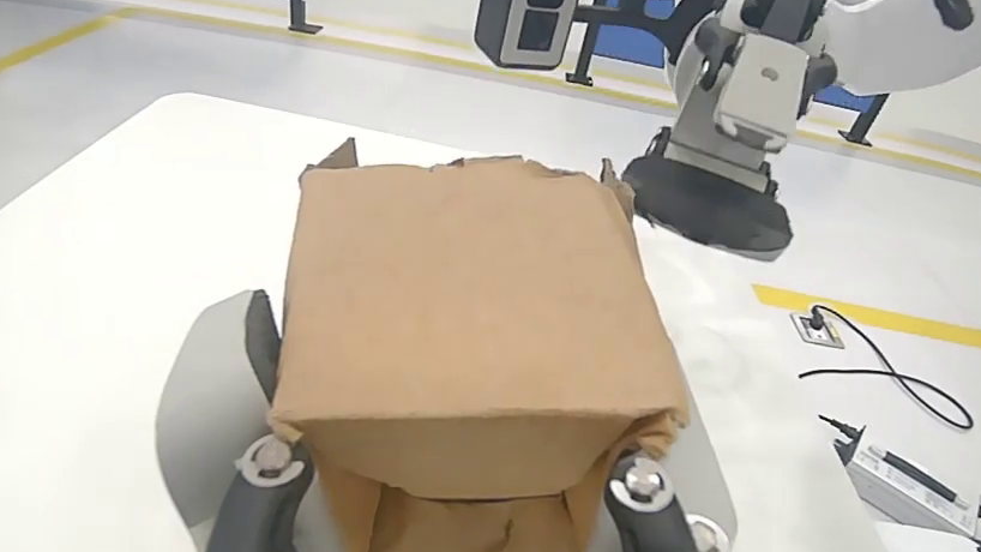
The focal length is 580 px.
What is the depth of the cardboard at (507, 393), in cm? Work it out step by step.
Actual span ≈ 7.0 cm
Opposite edges: (279, 381), (685, 403)
Span in the image = √((685 − 279)² + (403 − 381)²) = 407 px
Depth = focal length × actual span / span in the image = 580 × 7.0 / 407 = 10.0 cm
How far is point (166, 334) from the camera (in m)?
0.340
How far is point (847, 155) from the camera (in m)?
2.723
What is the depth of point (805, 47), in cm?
19.8
